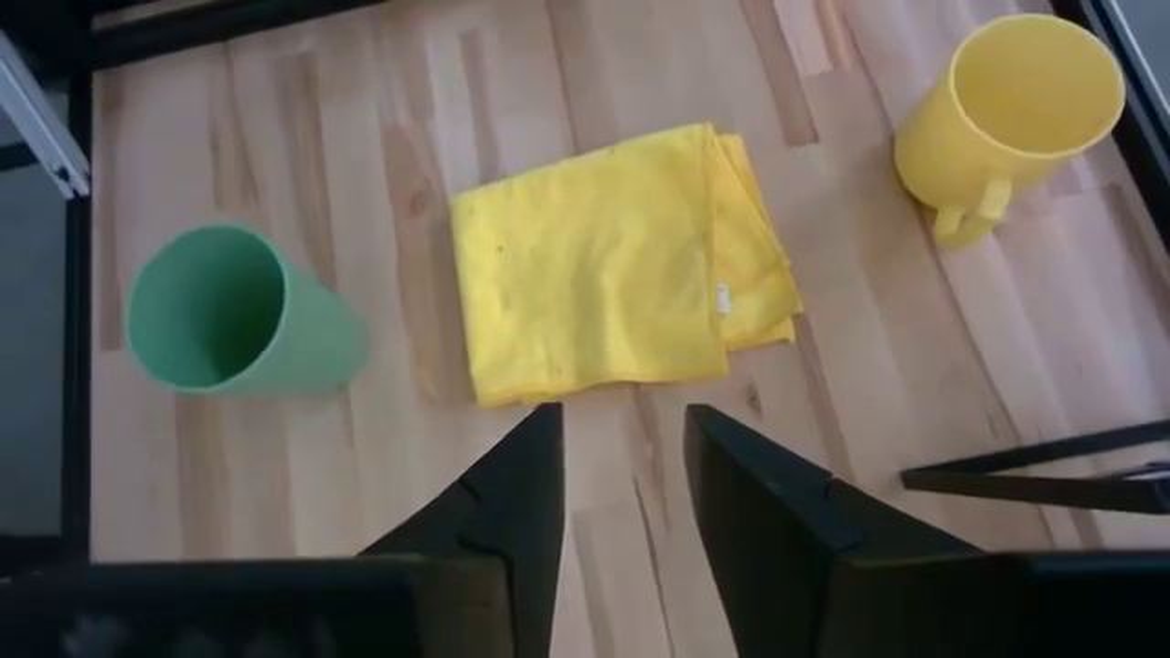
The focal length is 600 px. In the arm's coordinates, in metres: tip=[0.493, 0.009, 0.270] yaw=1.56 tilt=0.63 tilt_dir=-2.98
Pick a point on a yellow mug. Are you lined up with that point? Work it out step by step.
Yellow mug: at (1021, 106)
Spot straight below the gripper: (654, 470)
Offset right in the image ≈ 0.232 m
Offset up in the image ≈ 0.217 m
Image right, in the arm's axes = (cos(yaw), sin(yaw)) = (cos(1.56), sin(1.56)) = (0.011, 1.000)
Image up, in the arm's axes = (-sin(yaw), cos(yaw)) = (-1.000, 0.011)
Move = offset right · image right + offset up · image up = 0.232 · (0.011, 1.000) + 0.217 · (-1.000, 0.011) = (-0.214, 0.234) m
New position = tip + move = (0.493, 0.009) + (-0.214, 0.234) = (0.279, 0.243) m
Distance to move = √((-0.214)² + 0.234²) = 0.317 m
Lined up (within 0.02 m)? 0.317 ≥ 0.02, so no
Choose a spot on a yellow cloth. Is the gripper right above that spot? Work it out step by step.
Yellow cloth: at (624, 262)
Spot straight below the gripper: (654, 470)
Offset right in the image ≈ -0.015 m
Offset up in the image ≈ 0.134 m
Image right, in the arm's axes = (cos(yaw), sin(yaw)) = (cos(1.56), sin(1.56)) = (0.011, 1.000)
Image up, in the arm's axes = (-sin(yaw), cos(yaw)) = (-1.000, 0.011)
Move = offset right · image right + offset up · image up = -0.015 · (0.011, 1.000) + 0.134 · (-1.000, 0.011) = (-0.134, -0.014) m
New position = tip + move = (0.493, 0.009) + (-0.134, -0.014) = (0.359, -0.005) m
Distance to move = √((-0.134)² + (-0.014)²) = 0.135 m
Lined up (within 0.02 m)? 0.135 ≥ 0.02, so no
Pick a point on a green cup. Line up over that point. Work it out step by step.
Green cup: at (238, 328)
Spot straight below the gripper: (654, 470)
Offset right in the image ≈ -0.254 m
Offset up in the image ≈ 0.083 m
Image right, in the arm's axes = (cos(yaw), sin(yaw)) = (cos(1.56), sin(1.56)) = (0.011, 1.000)
Image up, in the arm's axes = (-sin(yaw), cos(yaw)) = (-1.000, 0.011)
Move = offset right · image right + offset up · image up = -0.254 · (0.011, 1.000) + 0.083 · (-1.000, 0.011) = (-0.086, -0.253) m
New position = tip + move = (0.493, 0.009) + (-0.086, -0.253) = (0.407, -0.244) m
Distance to move = √((-0.086)² + (-0.253)²) = 0.267 m
Lined up already (within 0.02 m)? 0.267 ≥ 0.02, so no
